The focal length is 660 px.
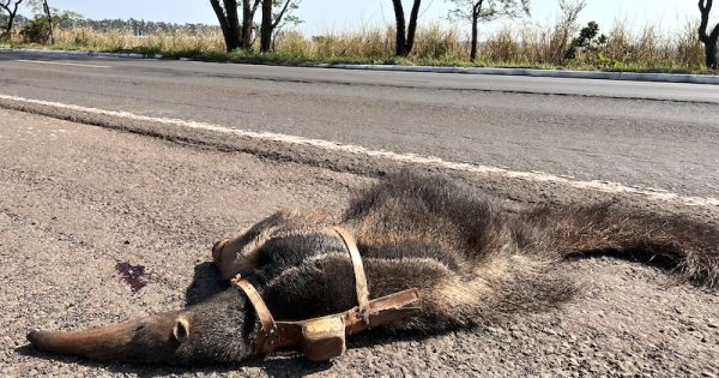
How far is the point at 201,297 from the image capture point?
2.85 metres

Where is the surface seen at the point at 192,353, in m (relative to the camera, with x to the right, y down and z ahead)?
(-0.56, 0.55, 2.21)

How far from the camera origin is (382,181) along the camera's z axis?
3.38 m

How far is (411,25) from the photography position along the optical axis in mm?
22953

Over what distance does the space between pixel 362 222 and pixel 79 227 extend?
5.98 feet

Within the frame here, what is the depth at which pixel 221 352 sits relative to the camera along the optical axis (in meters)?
2.23

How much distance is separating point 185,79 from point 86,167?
844cm

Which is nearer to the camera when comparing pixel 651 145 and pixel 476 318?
pixel 476 318

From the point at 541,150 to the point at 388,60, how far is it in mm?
15092

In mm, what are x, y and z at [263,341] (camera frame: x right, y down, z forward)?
(-333, 526, 2271)

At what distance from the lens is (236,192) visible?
14.6 ft

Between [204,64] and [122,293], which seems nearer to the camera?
[122,293]

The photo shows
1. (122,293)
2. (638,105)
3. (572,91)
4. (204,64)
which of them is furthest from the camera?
(204,64)

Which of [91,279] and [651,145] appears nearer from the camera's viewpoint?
[91,279]

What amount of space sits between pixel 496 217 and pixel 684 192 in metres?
2.20

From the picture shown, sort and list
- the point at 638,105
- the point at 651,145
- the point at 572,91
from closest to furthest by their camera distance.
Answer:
the point at 651,145, the point at 638,105, the point at 572,91

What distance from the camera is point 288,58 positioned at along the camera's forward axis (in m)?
21.0

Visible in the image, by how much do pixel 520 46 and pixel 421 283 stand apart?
70.8 ft

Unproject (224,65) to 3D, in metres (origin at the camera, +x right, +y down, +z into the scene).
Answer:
(-3.78, -3.47, 18.45)

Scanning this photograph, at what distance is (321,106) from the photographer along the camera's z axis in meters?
8.98

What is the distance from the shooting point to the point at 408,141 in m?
6.41

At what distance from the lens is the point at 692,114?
816cm

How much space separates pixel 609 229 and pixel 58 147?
4.62m
